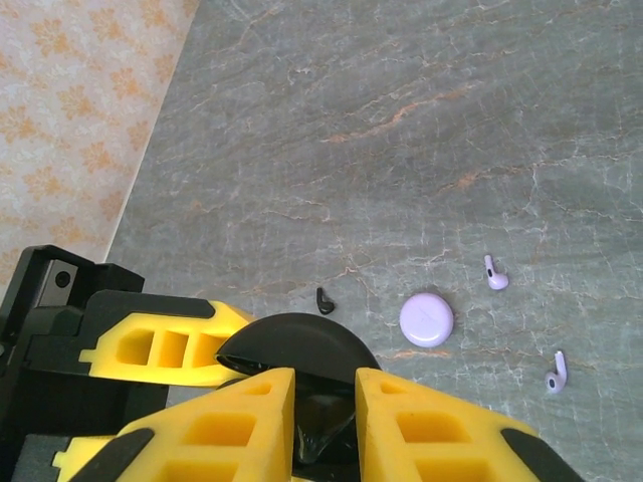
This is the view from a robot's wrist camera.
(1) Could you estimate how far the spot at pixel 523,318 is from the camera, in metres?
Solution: approximately 0.336 meters
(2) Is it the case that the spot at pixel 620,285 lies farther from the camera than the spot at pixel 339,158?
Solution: nope
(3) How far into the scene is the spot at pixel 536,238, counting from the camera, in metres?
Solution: approximately 0.346 meters
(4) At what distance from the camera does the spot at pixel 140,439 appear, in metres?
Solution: approximately 0.060 meters
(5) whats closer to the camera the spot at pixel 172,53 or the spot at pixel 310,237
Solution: the spot at pixel 310,237
